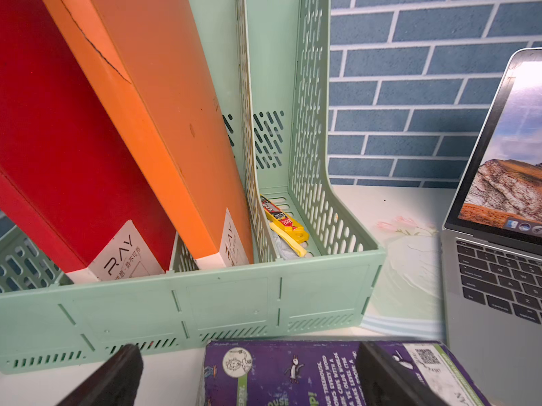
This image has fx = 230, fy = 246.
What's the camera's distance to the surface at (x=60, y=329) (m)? Roughly 0.154 meters.
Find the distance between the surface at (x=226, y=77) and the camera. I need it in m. Roughly 0.322 meters.
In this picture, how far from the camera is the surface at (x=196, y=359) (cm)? Roughly 18.5 centimeters.
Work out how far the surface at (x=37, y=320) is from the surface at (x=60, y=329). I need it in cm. Roughly 1.6 centimeters.
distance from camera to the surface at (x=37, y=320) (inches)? Roughly 5.7 inches.
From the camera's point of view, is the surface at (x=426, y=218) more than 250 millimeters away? Yes.
